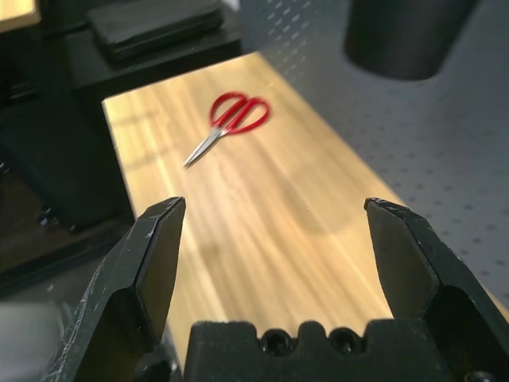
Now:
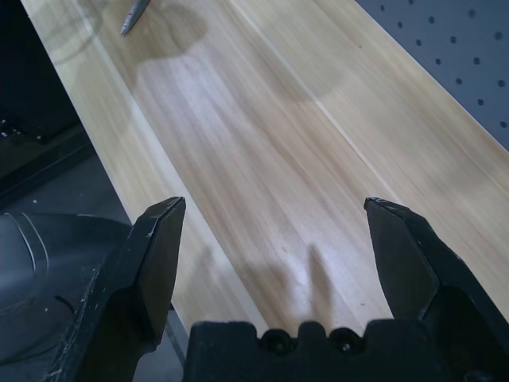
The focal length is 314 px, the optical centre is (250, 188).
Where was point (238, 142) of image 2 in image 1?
[266, 262]
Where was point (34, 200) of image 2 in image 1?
[51, 287]
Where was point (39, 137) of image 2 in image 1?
[73, 226]
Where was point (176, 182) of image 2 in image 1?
[210, 290]
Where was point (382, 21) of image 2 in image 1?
[385, 179]
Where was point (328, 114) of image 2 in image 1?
[340, 247]
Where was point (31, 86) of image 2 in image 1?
[82, 184]
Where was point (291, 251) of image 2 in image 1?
hidden
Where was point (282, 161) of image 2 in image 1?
[301, 282]
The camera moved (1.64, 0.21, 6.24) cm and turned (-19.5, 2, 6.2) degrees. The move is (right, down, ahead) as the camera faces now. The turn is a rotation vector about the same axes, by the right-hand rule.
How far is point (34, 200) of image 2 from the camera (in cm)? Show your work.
Same point in image 1: (51, 287)
Lens distortion: small
Corrected for the turn = (51, 287) rotated by (19.5, -2, -6.2) degrees = (53, 199)
Disparity in x = 53 - 34 = 19 px
Pixels from centre = 53 - 250 = -197 px
Depth = (focal length * move right - pixels from centre * move ahead) / disparity = (314 * 1.64 - (-197) * 6.24) / 19 = (514.96 - (-1229.28)) / 19 = 1744.24 / 19 = 91.8 cm
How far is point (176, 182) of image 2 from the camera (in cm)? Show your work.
Same point in image 1: (210, 290)
Lens distortion: small
Corrected for the turn = (210, 290) rotated by (19.5, -2, -6.2) degrees = (206, 184)
Disparity in x = 206 - 176 = 30 px
Pixels from centre = 206 - 250 = -44 px
Depth = (focal length * move right - pixels from centre * move ahead) / disparity = (314 * 1.64 - (-44) * 6.24) / 30 = (514.96 - (-274.56)) / 30 = 789.52 / 30 = 26.3 cm
